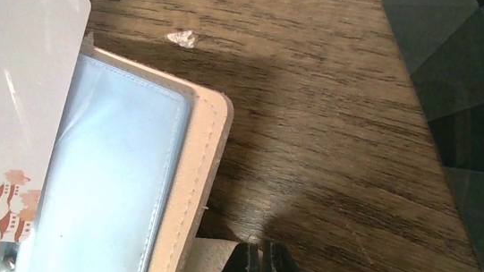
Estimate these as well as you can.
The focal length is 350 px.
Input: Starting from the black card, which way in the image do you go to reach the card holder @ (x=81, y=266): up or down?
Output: Down.
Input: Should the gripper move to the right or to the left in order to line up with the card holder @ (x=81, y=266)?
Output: Left.
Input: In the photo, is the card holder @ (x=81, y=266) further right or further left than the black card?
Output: Left.
